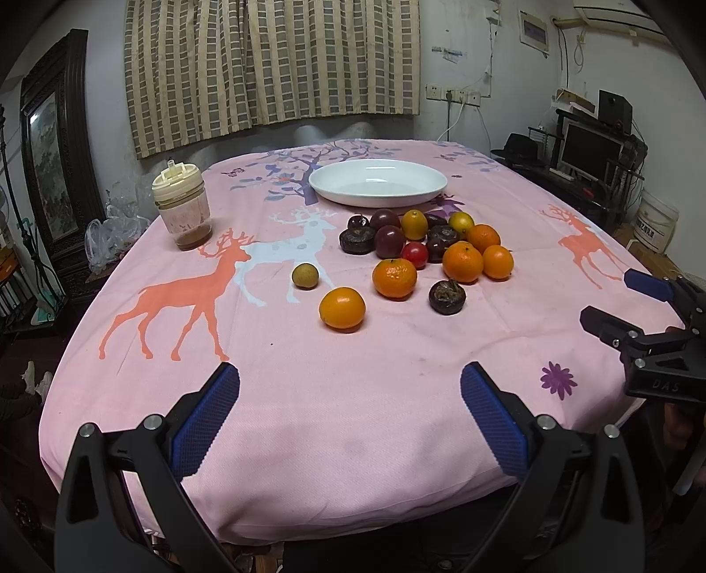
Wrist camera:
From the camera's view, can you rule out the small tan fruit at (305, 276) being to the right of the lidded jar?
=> no
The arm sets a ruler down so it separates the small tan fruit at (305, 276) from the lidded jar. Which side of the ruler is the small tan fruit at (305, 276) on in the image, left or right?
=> right
